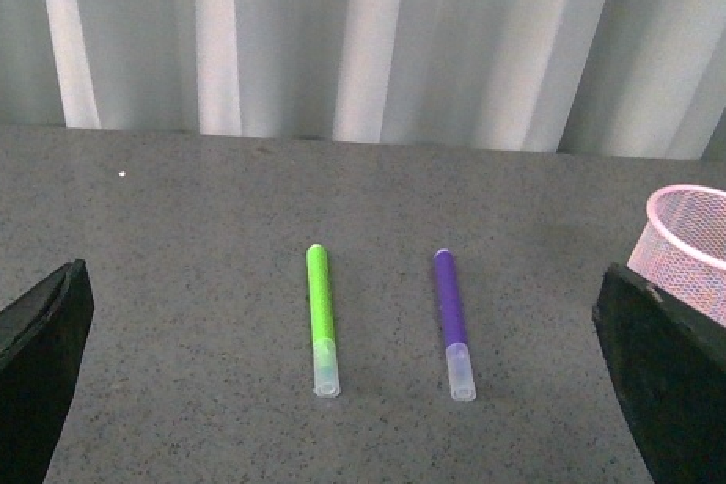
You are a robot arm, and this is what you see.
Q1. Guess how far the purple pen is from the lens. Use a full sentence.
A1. The purple pen has a depth from the camera of 43.6 centimetres.

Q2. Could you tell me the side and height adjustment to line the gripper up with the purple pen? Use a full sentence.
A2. For the TCP to aim directly at the purple pen, the required in-plane correction is 11.3 centimetres right and 25.1 centimetres down.

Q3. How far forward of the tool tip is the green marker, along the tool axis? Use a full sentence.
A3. In the gripper's forward direction, the gap from the tips to the green marker measures 25.2 centimetres.

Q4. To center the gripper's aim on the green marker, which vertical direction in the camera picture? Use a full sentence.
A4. To line up on the green marker, the camera view shows the gripper should go down.

